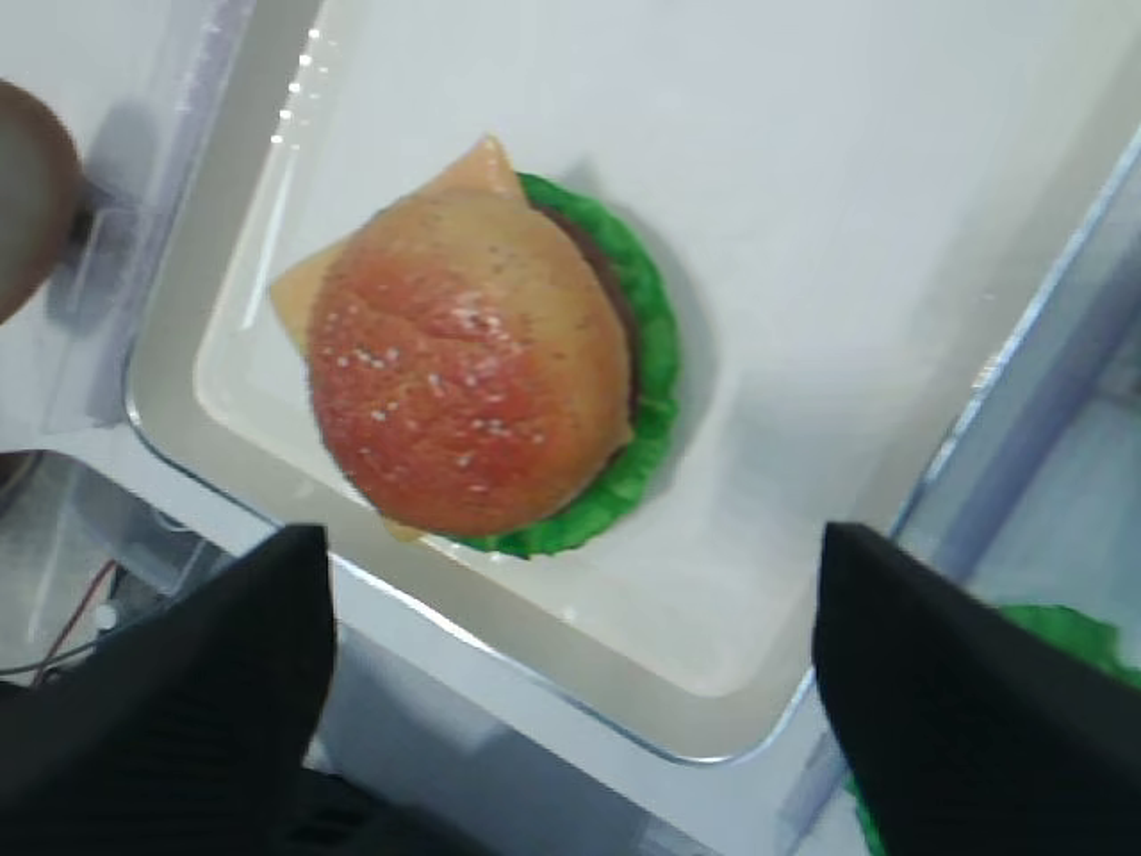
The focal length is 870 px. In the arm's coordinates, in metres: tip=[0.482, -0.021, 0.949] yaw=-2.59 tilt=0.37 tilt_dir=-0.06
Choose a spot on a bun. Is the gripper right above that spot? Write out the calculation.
Bun: at (469, 348)
Spot straight below the gripper: (727, 396)
Offset right in the image: about -0.051 m
Offset up in the image: about 0.022 m
Image right, in the arm's axes = (cos(yaw), sin(yaw)) = (cos(-2.59), sin(-2.59)) = (-0.852, -0.524)
Image up, in the arm's axes = (-sin(yaw), cos(yaw)) = (0.524, -0.852)
Move = offset right * image right + offset up * image up = -0.051 * (-0.852, -0.524) + 0.022 * (0.524, -0.852) = (0.055, 0.008) m
Goal = tip + move = (0.482, -0.021) + (0.055, 0.008) = (0.537, -0.013) m
Distance to move = sqrt(0.055^2 + 0.008^2) = 0.056 m
Lined up (within 0.02 m)? 0.056 >= 0.02, so no
